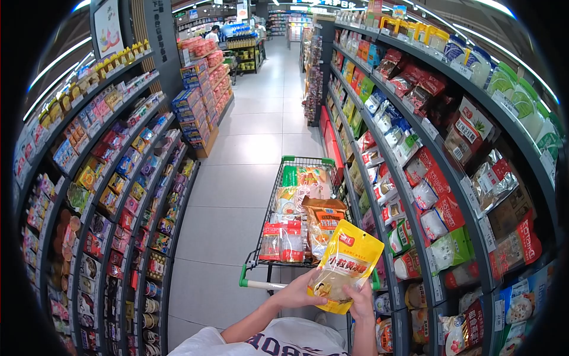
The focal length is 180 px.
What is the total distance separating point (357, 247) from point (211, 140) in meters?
2.377

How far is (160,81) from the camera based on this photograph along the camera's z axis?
4.591ft

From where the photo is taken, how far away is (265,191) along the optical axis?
6.264 feet

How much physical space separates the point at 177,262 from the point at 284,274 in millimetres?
1058

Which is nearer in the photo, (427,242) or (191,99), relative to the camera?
(427,242)

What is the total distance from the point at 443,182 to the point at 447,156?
158mm

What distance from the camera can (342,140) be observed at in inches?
66.75

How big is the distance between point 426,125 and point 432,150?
0.105 meters

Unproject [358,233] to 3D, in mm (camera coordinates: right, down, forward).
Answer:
(178, 126, 448)

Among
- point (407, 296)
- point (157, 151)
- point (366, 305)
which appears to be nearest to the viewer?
point (366, 305)

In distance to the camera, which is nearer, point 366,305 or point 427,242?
point 366,305

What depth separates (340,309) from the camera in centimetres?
38.4

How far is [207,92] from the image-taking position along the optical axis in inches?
74.93

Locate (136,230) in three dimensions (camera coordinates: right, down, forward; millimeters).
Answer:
(-1164, 333, 972)

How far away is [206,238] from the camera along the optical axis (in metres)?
1.617

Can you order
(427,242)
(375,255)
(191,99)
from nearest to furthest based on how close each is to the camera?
(375,255)
(427,242)
(191,99)

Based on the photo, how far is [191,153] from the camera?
6.280 ft

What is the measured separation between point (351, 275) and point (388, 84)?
91.8cm

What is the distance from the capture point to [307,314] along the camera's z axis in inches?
48.05

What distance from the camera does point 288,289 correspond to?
1.265ft

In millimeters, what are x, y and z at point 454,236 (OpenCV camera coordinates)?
(570, 176, 422)

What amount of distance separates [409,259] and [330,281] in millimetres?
543

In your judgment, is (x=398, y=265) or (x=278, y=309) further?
(x=398, y=265)
